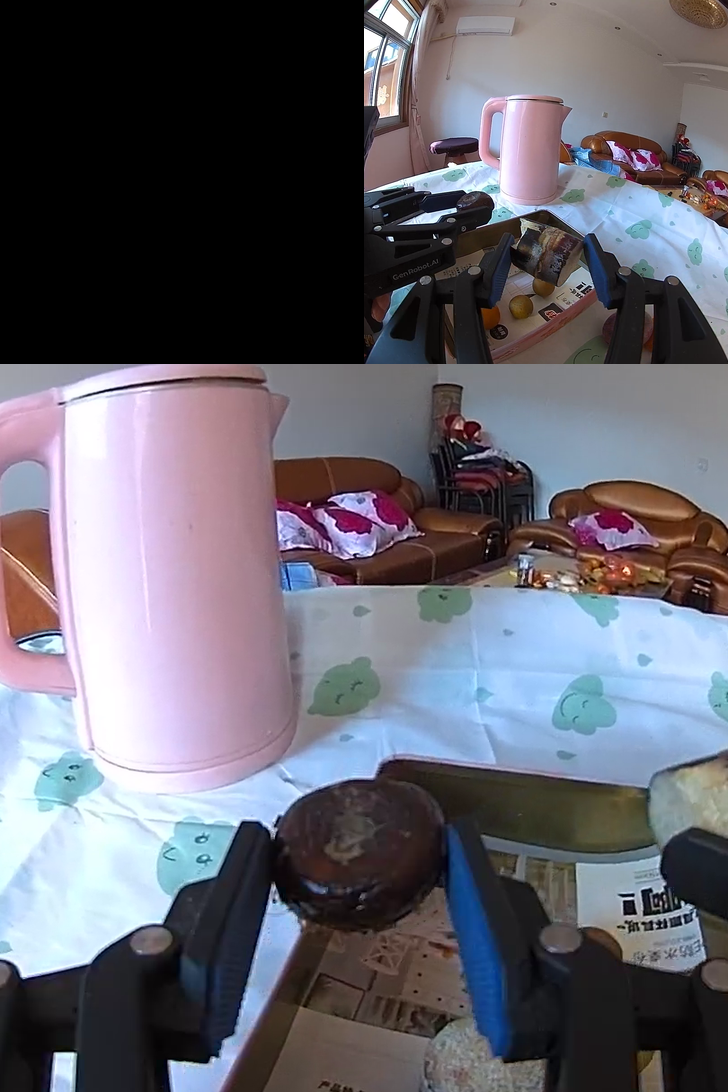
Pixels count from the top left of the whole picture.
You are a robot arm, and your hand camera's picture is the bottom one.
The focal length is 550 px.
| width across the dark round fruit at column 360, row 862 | 3.4 centimetres |
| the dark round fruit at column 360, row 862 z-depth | 10.6 centimetres |
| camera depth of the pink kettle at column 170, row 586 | 26.1 centimetres |
